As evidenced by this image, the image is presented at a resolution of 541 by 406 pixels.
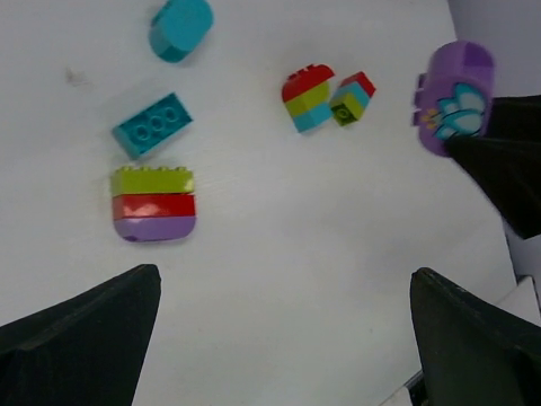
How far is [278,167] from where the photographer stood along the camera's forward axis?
0.490 metres

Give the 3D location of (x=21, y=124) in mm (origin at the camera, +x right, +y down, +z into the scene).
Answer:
(-193, -61, 356)

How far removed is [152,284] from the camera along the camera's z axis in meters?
0.145

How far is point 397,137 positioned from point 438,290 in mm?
524

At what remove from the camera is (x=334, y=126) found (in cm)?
54.4

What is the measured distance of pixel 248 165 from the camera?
0.468 metres

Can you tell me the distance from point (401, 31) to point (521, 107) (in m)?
0.434

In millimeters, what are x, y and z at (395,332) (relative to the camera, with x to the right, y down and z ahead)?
(164, 170, 562)

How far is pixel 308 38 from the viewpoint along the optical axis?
539 millimetres

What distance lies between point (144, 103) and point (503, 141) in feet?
0.999

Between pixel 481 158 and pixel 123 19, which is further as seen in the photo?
pixel 123 19

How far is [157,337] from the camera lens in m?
0.391

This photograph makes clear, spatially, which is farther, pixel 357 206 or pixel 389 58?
pixel 389 58

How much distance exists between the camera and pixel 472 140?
0.810ft

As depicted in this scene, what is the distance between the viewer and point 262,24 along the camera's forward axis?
1.647 feet

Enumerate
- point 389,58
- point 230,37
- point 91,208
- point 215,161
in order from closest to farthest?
point 91,208 < point 215,161 < point 230,37 < point 389,58

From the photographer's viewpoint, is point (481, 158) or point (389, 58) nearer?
point (481, 158)

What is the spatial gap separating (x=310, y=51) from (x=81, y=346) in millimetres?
497

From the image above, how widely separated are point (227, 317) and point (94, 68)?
0.255 meters

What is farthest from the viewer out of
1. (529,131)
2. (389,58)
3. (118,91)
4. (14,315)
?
(389,58)

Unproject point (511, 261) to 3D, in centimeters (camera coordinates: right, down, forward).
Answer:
(43.0, 10.3, 75.4)

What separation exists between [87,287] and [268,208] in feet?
0.639

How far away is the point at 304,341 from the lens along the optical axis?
1.571ft
